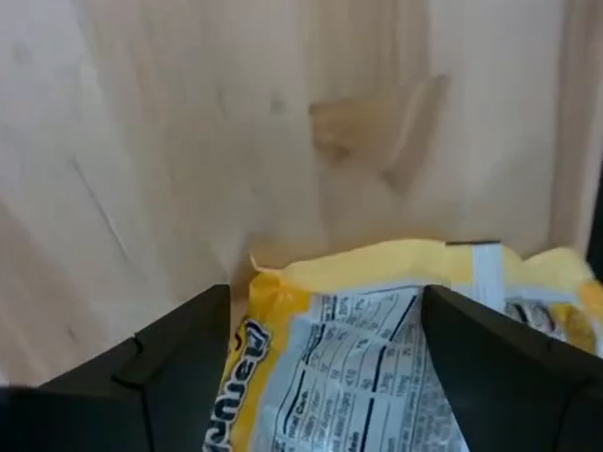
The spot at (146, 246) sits 9.8 cm from the camera.
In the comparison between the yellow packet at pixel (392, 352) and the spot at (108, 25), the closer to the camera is the spot at (108, 25).
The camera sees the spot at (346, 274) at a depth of 10.6 cm.
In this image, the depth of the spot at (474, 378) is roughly 8.3 cm.
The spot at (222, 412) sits 10.4 cm from the camera.
